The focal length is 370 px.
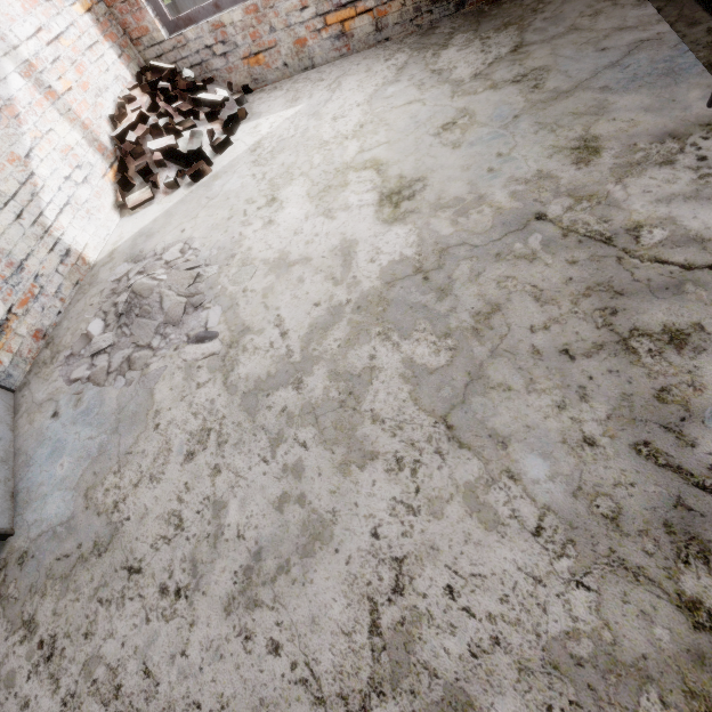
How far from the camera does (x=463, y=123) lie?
103 inches

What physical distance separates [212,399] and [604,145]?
2.67 meters

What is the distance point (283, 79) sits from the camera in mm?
4159

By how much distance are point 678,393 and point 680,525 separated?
1.54 feet

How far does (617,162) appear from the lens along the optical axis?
6.51 ft

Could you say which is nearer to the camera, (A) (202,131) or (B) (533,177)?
(B) (533,177)

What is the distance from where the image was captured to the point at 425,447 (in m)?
1.54

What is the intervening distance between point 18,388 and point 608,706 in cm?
372

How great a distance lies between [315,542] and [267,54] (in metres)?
4.81

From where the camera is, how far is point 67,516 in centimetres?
198

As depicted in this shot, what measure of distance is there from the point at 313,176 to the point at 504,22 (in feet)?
7.39

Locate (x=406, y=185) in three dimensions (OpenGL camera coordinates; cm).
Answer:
(35, 116, -248)

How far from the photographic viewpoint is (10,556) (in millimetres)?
1970

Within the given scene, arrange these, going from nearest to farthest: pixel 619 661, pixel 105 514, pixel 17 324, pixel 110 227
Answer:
pixel 619 661, pixel 105 514, pixel 17 324, pixel 110 227

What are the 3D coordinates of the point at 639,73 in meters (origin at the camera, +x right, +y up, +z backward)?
(1.80, 1.79, -2.29)

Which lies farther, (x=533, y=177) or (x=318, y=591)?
(x=533, y=177)

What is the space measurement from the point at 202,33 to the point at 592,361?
4918 mm

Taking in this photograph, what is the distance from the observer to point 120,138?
3.64 meters

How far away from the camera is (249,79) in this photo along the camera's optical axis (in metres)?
4.19

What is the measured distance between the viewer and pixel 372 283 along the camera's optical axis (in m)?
2.12

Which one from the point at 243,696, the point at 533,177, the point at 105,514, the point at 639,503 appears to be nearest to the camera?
the point at 639,503

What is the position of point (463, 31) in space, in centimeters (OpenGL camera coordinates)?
(100, 301, -335)

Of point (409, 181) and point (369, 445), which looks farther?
point (409, 181)
